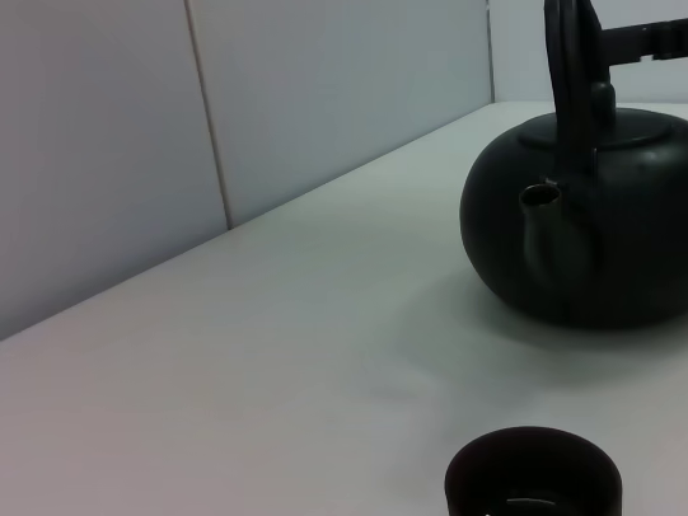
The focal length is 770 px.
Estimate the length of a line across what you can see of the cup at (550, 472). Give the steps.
Physical size: about 4.7 cm
Edges: (447, 472), (618, 472)
Size in the image = 618 - 447 = 171 px
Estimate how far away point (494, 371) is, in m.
0.337
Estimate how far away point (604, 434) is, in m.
0.289
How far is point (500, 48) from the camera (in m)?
0.807
